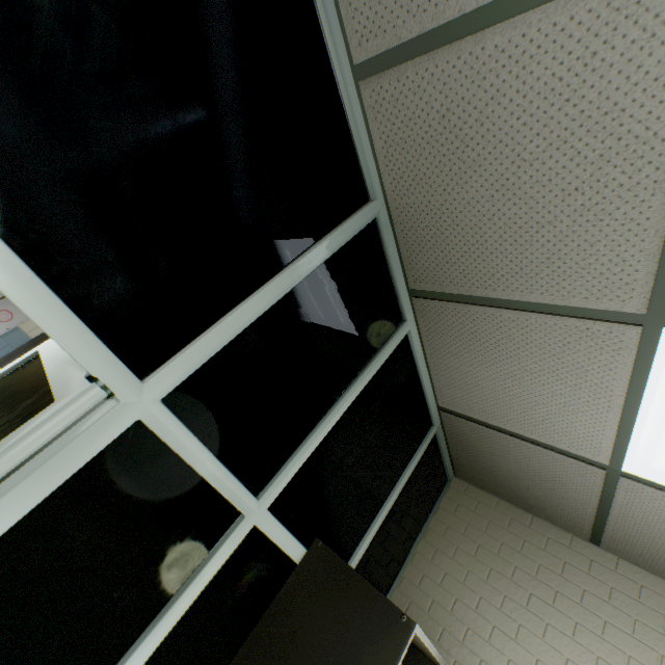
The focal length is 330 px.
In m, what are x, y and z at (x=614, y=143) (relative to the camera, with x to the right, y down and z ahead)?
(0.79, -0.53, 0.94)

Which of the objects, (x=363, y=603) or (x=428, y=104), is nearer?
(x=428, y=104)

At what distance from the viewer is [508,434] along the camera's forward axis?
209 centimetres

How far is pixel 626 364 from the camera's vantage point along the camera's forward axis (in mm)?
1322

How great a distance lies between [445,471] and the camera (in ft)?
9.40

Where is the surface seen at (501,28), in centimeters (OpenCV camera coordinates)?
(47, -85, 93)

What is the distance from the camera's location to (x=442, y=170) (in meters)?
1.28

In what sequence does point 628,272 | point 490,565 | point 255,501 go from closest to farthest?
point 628,272
point 255,501
point 490,565

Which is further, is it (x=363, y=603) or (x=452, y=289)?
(x=452, y=289)

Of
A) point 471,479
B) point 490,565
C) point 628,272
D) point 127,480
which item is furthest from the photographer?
point 471,479

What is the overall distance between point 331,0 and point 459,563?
3.29m

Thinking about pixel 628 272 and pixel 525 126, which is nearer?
pixel 525 126

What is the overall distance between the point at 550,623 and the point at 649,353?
6.35 feet

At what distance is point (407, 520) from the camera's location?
2.49 m

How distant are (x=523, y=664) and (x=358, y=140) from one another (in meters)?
3.03

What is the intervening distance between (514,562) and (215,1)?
3349mm

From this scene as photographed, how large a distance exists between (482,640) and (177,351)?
263 centimetres

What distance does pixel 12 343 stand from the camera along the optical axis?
5008 millimetres

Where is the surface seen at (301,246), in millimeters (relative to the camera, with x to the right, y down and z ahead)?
(-119, -333, 1290)

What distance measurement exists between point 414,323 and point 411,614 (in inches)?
81.6

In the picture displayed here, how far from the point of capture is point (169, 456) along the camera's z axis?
106 centimetres

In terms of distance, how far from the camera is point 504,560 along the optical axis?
2395mm

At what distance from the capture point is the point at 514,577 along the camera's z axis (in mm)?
2307
